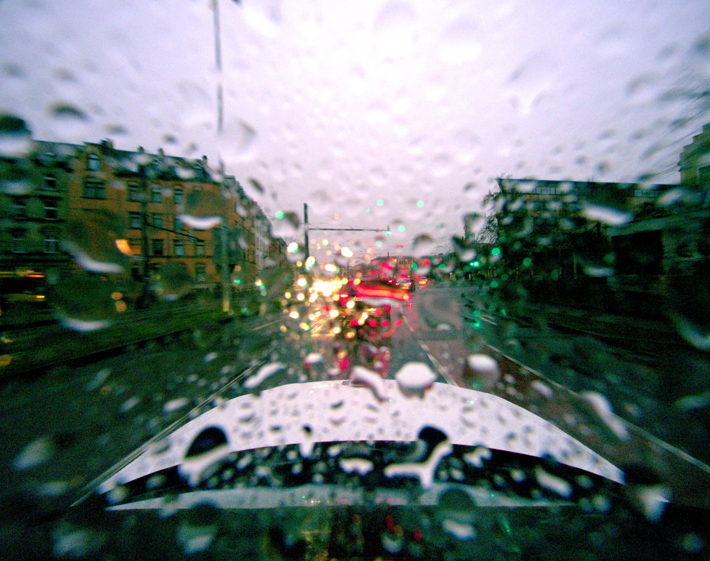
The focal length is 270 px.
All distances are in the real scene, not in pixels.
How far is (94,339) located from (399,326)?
24.3 feet

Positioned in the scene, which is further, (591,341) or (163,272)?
(163,272)

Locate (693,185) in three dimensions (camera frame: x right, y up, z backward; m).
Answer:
(11.00, 3.05, -8.75)

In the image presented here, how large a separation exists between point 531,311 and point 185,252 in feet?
127

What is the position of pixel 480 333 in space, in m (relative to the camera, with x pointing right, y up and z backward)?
(3.24, -1.46, -7.16)

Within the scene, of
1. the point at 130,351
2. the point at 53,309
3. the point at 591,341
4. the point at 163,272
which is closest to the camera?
the point at 130,351

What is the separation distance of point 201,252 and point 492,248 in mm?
35233

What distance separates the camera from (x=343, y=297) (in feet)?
25.6

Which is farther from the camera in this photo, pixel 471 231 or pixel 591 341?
pixel 471 231

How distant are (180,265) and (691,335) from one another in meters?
42.5

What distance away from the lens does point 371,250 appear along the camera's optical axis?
303 inches

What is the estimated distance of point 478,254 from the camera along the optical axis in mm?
23648

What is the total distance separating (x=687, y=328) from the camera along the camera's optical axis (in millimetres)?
6877

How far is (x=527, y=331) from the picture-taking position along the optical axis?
7.57 meters

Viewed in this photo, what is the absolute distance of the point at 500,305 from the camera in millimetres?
13349

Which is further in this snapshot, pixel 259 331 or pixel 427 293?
pixel 427 293

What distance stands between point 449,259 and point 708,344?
56043 millimetres

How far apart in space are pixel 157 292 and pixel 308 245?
81.5 feet

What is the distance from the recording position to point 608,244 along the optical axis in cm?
2094

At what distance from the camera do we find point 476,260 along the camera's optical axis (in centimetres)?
2068

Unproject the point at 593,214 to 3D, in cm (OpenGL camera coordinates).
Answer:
(2522, 683, -2864)

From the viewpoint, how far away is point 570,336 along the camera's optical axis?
23.2 ft

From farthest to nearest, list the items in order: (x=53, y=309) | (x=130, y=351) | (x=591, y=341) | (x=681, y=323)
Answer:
(x=53, y=309), (x=681, y=323), (x=591, y=341), (x=130, y=351)
